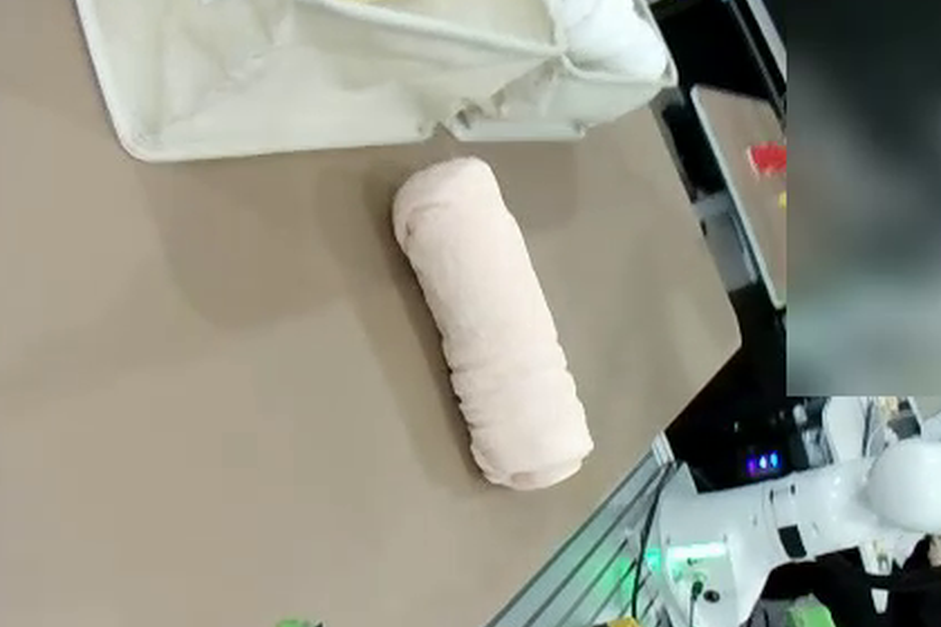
What length does the cream towel at (458, 229) have?
1) 1129 millimeters
2) 212 millimeters
3) 647 millimeters
4) 371 millimeters
Answer: 2
I'm curious how wide the cream towel at (458, 229) is.
1) 69 millimeters
2) 138 millimeters
Answer: 1
